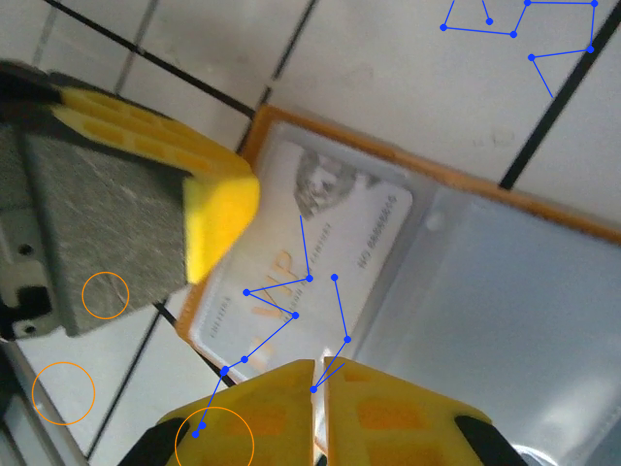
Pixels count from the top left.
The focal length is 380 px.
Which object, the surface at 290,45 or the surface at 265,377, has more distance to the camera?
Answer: My answer is the surface at 290,45.
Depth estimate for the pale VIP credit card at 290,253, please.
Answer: Estimated at 14.8 centimetres.
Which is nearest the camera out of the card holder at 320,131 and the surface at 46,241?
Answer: The surface at 46,241, by the look of it.
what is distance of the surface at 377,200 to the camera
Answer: Roughly 13.3 centimetres from the viewpoint.
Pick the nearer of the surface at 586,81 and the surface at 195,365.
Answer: Should be the surface at 586,81.
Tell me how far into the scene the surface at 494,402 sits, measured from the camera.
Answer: Approximately 10.4 centimetres.
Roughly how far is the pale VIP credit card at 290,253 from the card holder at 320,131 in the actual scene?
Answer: That's roughly 4.8 centimetres.
